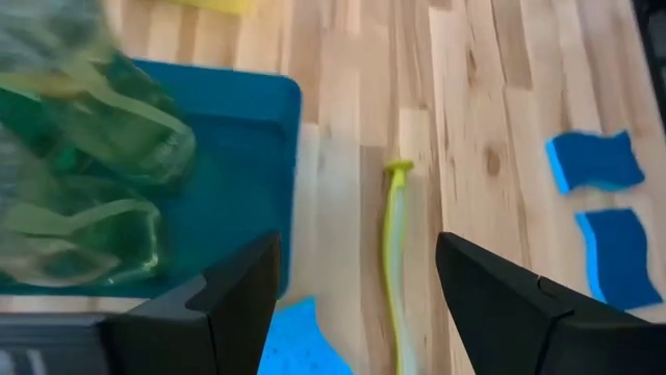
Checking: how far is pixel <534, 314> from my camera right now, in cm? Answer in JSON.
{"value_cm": 6.4}
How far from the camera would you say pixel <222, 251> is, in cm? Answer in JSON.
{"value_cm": 30.4}
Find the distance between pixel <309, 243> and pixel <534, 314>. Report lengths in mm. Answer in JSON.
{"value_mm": 264}
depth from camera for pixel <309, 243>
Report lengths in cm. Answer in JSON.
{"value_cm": 31.9}
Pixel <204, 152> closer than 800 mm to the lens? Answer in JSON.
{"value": true}
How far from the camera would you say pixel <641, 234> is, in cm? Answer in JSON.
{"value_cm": 36.8}
